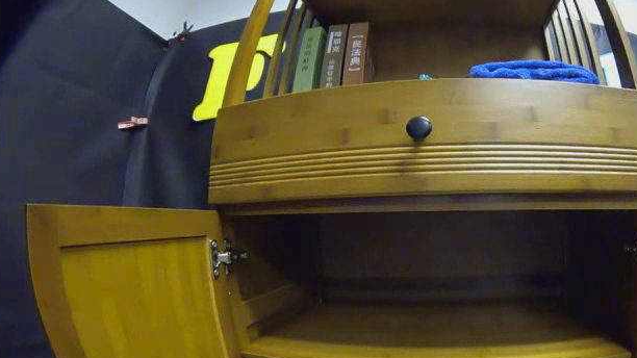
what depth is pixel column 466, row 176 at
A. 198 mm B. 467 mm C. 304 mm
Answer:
C
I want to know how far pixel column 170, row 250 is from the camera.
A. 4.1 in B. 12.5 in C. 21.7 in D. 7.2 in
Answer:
B
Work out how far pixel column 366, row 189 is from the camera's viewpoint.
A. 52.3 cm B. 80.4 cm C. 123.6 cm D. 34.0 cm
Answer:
D
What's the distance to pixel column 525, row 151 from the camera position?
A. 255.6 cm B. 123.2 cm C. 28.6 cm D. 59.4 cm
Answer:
C
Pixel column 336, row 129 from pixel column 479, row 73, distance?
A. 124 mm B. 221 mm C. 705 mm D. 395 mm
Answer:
B
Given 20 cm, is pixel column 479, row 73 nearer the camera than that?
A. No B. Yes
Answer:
A
